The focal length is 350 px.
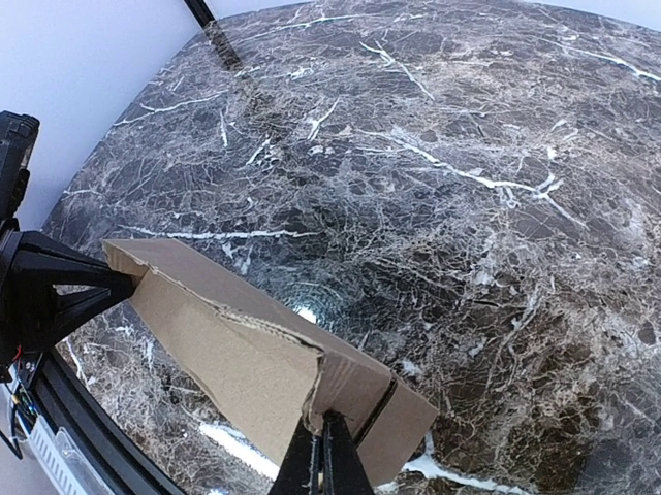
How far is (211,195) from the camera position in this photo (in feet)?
1.196

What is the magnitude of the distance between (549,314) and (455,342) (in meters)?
0.069

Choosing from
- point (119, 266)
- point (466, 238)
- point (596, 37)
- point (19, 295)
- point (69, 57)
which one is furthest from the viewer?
point (69, 57)

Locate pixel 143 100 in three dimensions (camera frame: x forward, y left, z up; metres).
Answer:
(0.580, 0.341, 0.284)

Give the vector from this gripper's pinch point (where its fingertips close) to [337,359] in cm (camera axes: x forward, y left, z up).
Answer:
(0.3, -0.4, 2.1)

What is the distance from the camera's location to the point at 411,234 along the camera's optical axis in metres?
0.266

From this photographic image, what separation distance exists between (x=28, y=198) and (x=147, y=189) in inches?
12.71

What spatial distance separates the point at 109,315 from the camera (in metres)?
0.334

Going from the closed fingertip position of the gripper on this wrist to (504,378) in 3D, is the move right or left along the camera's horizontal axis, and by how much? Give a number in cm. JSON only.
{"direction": "right", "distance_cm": 11.7}

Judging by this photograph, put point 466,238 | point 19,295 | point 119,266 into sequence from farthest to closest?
point 466,238 → point 119,266 → point 19,295

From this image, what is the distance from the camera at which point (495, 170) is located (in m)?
0.267

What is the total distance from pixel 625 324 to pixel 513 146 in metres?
0.175

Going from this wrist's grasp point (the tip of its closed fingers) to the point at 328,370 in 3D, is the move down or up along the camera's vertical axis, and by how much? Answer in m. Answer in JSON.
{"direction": "up", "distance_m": 0.018}

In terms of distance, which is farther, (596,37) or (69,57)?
(69,57)

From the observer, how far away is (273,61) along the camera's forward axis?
471 mm

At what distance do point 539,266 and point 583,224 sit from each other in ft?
0.180

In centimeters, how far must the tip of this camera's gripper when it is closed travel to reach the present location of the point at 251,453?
16.8

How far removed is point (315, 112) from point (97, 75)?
0.522 meters

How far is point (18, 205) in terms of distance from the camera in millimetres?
145

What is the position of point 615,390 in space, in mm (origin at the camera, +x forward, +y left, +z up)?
(161, -190, -92)

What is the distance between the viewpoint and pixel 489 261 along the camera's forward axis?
0.235 meters

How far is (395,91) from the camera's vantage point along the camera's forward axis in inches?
13.84

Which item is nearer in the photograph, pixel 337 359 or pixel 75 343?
pixel 337 359

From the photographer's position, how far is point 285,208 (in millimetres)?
320

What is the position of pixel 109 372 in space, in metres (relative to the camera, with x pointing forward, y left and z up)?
(0.299, 0.213, -0.126)

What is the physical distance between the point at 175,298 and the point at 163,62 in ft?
2.372

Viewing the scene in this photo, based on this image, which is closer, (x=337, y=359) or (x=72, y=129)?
(x=337, y=359)
